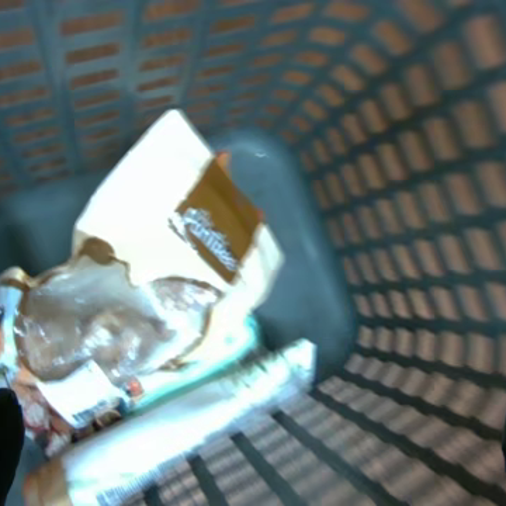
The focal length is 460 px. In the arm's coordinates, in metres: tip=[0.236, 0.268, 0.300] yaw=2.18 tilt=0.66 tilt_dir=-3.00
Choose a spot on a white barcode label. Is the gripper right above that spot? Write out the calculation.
White barcode label: at (83, 395)
Where the gripper would land: (142, 343)
Error right in the picture ≈ -0.035 m
Error up in the picture ≈ -0.033 m
Picture right, in the arm's axes = (cos(yaw), sin(yaw)) = (cos(2.18), sin(2.18)) = (-0.572, 0.820)
Picture up, in the arm's axes = (-sin(yaw), cos(yaw)) = (-0.820, -0.572)
Move = error right · picture right + error up · picture up = -0.035 · (-0.572, 0.820) + (-0.033) · (-0.820, -0.572) = (0.047, -0.010) m
New position = tip + move = (0.236, 0.268) + (0.047, -0.010) = (0.283, 0.258) m
Distance to move = √(0.047² + (-0.010)²) = 0.048 m
Lined up (within 0.02 m)? 0.048 ≥ 0.02, so no
